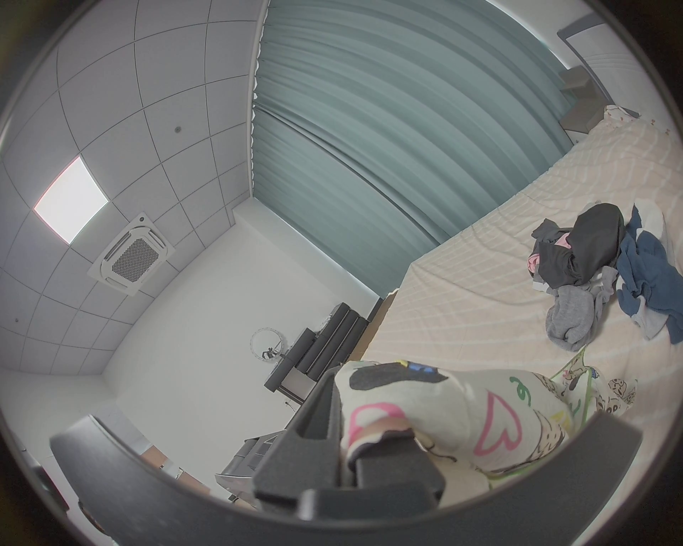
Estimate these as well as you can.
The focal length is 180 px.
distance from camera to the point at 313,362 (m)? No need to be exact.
2.41
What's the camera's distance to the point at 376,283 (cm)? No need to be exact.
286
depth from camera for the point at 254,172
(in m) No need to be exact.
2.47
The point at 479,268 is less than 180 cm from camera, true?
yes
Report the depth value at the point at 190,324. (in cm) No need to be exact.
227
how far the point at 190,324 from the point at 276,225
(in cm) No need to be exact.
211
